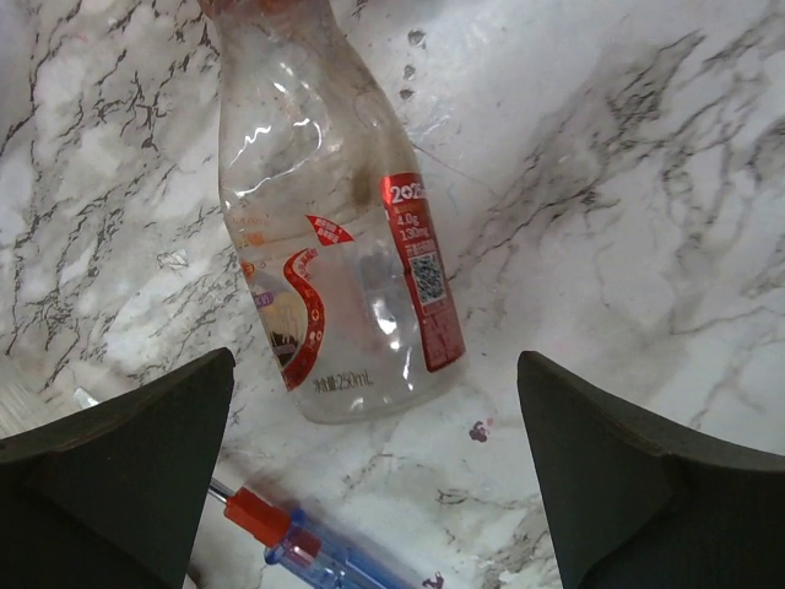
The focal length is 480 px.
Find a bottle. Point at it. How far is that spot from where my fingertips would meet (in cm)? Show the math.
Where the fingertips would meet: pixel (374, 361), depth: about 14.9 cm
Bottle: pixel (325, 205), depth: about 13.7 cm
Forward = object depth - fingertip depth = 13.7 - 14.9 = -1.2 cm
Right of the fingertips: about -1.3 cm
Down from the fingertips: about -4.6 cm
Distance = sqrt(forward^2 + right^2 + down^2) = sqrt((-1.2)^2 + (-1.3)^2 + (-4.6)^2) = 4.9 cm
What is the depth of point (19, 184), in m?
0.176
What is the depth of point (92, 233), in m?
0.181
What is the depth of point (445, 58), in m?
0.169
